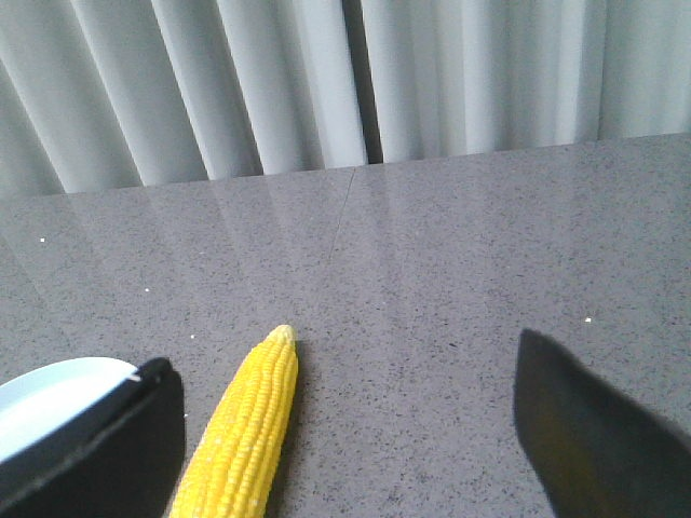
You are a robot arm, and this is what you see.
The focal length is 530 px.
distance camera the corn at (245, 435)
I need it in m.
That's 0.324 metres.

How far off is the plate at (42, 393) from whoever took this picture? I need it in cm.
44.1 centimetres, roughly.

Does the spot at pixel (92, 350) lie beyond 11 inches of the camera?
yes

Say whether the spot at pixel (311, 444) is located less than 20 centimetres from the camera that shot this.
no

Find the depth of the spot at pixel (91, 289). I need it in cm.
58.1 centimetres or so.

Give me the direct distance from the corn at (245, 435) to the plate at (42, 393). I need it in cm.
22.1 centimetres

